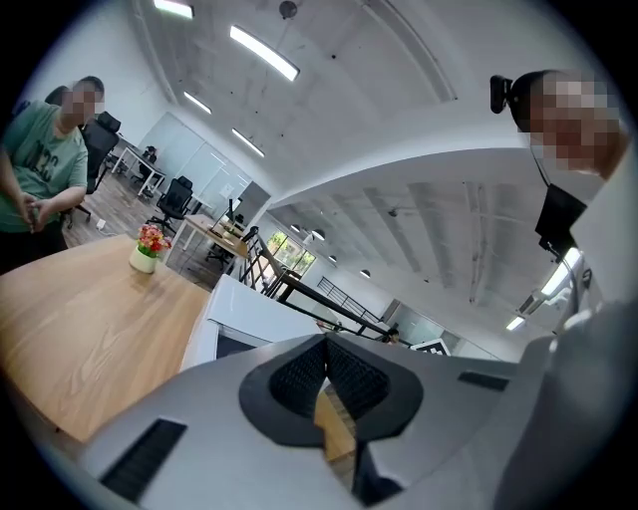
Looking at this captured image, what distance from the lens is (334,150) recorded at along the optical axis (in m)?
2.838

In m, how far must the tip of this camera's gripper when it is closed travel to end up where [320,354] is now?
0.022

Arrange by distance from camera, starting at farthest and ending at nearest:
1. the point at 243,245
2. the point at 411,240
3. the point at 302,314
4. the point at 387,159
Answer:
the point at 411,240 > the point at 243,245 > the point at 387,159 > the point at 302,314

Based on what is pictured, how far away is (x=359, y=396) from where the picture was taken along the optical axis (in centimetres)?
6.6

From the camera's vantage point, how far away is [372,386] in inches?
2.33

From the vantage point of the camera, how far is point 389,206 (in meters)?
3.280

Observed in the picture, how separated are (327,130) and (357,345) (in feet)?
11.600

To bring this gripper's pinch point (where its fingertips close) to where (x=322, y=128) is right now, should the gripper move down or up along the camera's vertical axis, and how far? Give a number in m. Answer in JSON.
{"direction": "up", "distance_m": 2.673}

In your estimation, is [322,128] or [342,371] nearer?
[342,371]

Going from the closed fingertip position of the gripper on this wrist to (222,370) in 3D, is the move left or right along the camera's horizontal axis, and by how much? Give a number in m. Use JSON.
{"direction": "left", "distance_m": 0.055}

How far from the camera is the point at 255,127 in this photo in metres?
3.249

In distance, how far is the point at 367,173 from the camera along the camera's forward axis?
119.8cm

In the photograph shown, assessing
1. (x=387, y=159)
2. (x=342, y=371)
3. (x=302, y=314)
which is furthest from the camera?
(x=387, y=159)

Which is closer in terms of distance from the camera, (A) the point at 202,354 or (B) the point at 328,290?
(A) the point at 202,354

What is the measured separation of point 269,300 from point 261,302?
0.063 meters

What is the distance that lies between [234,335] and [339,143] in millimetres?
3438

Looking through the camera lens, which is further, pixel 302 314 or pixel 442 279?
pixel 442 279

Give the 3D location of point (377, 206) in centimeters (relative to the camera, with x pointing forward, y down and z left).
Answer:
(358.6, -132.3, -141.4)

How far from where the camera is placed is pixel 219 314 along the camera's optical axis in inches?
11.22

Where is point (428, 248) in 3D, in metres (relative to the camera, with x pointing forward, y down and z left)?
(3.478, -0.269, -2.793)

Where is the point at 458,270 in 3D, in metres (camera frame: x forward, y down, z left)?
(3.200, 0.310, -3.621)

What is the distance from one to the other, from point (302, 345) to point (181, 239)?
3.568 meters

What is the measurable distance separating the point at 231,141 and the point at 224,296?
221.05 inches

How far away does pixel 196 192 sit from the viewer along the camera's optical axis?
11.836 ft

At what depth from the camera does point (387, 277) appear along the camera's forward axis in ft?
19.945

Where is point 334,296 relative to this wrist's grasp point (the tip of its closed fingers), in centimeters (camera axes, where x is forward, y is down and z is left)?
(692.0, 173.8, -60.8)

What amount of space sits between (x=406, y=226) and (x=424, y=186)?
4.401ft
